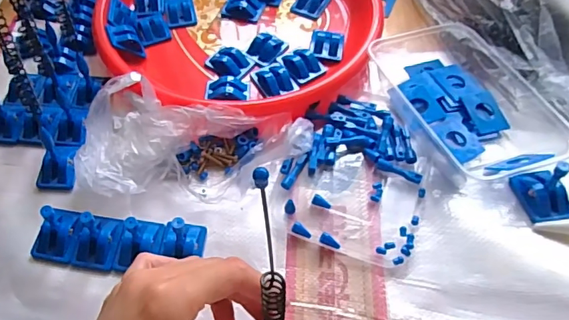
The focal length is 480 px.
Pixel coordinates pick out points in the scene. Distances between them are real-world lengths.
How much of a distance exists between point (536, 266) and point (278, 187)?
201 millimetres

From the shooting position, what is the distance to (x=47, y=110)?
1.437ft

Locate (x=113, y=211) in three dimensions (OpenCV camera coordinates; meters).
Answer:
(-0.148, 0.044, 0.401)

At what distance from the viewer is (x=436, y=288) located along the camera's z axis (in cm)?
38.8

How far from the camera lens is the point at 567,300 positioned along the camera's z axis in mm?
393

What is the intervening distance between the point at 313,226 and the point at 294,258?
32 mm

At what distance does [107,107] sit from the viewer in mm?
390

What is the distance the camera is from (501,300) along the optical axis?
388 mm

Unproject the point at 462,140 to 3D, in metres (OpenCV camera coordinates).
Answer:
(0.152, -0.018, 0.458)

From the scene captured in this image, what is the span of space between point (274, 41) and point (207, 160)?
15.8 centimetres

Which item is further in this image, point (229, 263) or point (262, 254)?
point (262, 254)

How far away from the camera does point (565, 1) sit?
0.560 meters

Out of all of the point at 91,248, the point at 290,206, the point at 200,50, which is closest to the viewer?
the point at 91,248

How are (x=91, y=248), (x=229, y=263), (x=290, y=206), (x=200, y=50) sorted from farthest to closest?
(x=200, y=50) > (x=290, y=206) > (x=91, y=248) > (x=229, y=263)

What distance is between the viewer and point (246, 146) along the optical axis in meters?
0.432

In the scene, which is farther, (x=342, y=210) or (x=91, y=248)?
(x=342, y=210)

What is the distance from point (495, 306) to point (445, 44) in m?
0.271

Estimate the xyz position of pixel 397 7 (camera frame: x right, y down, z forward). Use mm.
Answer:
(128, -179, 588)

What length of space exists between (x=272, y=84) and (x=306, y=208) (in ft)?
0.434

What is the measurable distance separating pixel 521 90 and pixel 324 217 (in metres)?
0.221

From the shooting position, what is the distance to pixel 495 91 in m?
0.499

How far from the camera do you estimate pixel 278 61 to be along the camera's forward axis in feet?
1.659

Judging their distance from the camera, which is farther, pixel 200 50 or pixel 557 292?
pixel 200 50
